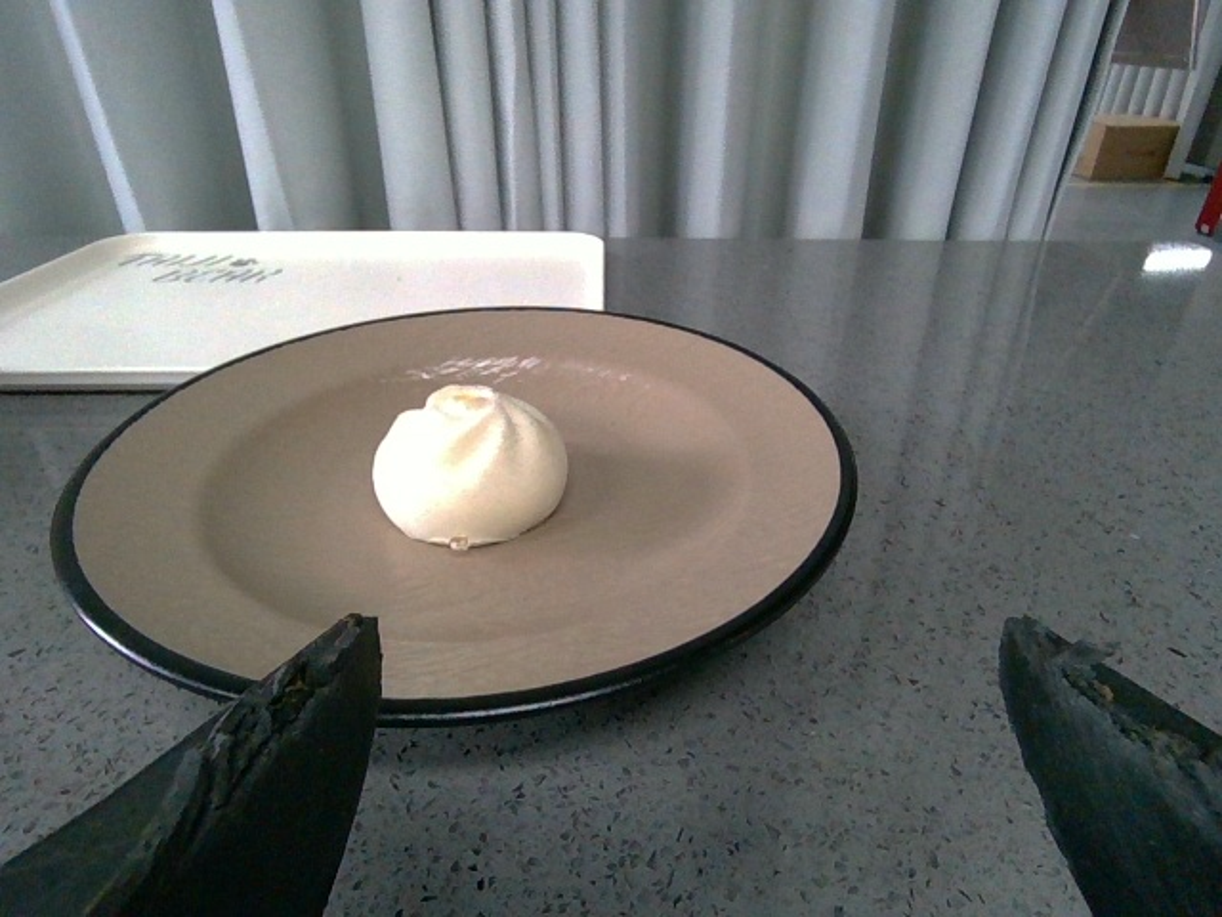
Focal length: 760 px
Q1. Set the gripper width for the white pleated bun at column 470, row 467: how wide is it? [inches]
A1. 2.3 inches

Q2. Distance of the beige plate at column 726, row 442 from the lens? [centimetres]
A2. 26.0 centimetres

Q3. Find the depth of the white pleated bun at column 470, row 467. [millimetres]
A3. 218 millimetres

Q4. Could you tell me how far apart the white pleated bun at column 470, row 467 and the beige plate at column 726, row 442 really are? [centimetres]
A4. 9.0 centimetres

